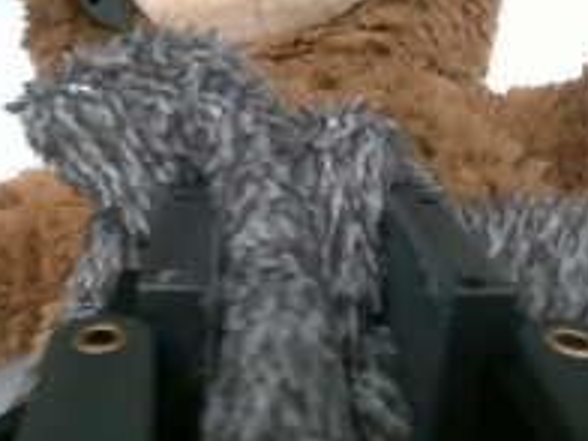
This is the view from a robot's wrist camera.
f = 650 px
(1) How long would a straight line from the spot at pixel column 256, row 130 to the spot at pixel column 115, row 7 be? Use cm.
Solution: 7.4 cm
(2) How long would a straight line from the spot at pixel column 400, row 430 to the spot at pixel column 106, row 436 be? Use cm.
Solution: 3.9 cm
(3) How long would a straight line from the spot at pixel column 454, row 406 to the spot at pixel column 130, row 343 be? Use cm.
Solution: 3.6 cm
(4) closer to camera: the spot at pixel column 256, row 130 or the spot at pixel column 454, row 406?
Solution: The nearer one is the spot at pixel column 454, row 406.
